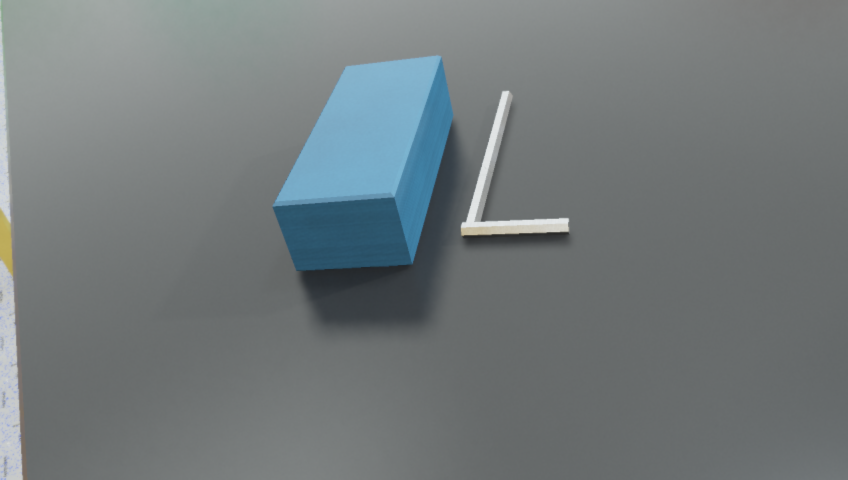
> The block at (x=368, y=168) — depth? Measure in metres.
0.228 metres
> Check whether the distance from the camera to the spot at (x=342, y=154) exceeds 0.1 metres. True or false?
true
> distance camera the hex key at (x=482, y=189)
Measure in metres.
0.245 metres
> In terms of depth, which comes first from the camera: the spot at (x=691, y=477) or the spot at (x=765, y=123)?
the spot at (x=691, y=477)
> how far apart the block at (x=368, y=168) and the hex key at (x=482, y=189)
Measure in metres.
0.037 metres
